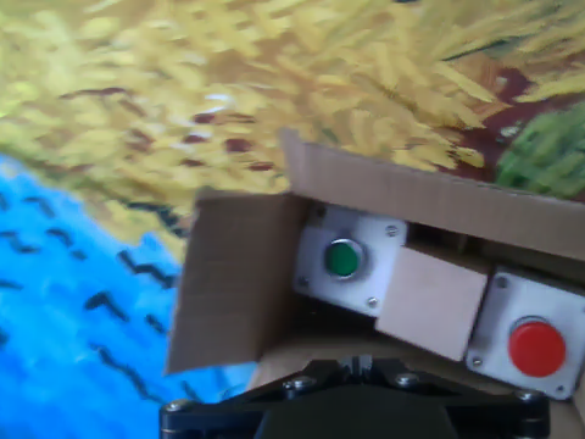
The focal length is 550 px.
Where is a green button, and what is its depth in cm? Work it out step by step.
Pixel: (343, 251)
Endpoints: (343, 240), (343, 277)
Size in the image = 277 - 240 = 37 px
Real size ≈ 2.5 cm
Depth = focal length · real size / size in the image = 550 · 2.5 / 37 = 37.2 cm
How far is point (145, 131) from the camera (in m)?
0.483
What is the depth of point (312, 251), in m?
0.384
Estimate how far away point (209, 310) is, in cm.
30.7
